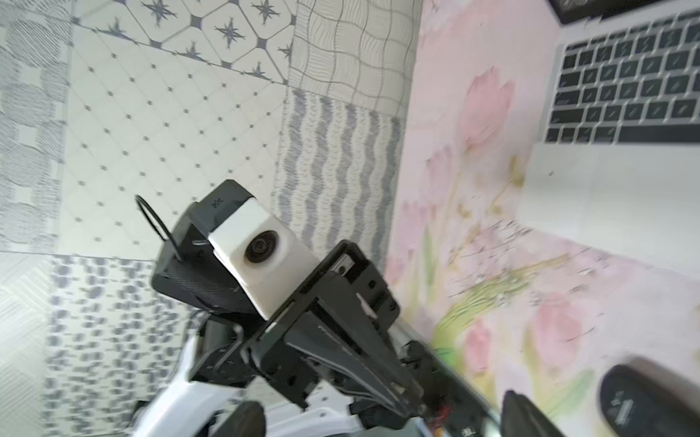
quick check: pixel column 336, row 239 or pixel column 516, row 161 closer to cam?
pixel column 516, row 161
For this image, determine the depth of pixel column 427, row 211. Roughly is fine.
610 mm
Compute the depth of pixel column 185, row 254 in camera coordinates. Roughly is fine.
262 mm
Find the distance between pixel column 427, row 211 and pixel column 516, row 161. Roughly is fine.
215 mm
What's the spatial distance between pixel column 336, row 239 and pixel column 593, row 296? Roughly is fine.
529 mm
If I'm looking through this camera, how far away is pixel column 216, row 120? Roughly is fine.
654 mm
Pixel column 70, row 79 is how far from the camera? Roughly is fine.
583 mm
